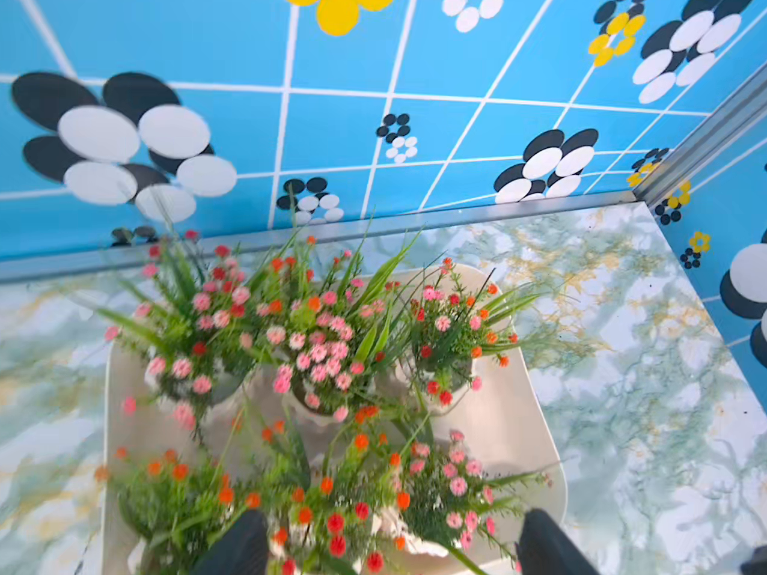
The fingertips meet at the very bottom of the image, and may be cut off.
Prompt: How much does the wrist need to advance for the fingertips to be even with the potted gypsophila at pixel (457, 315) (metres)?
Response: 0.217 m

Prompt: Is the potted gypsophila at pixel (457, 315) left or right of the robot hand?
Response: Right

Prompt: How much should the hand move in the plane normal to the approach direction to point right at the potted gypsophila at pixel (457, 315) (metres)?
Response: Right by 0.056 m, down by 0.063 m

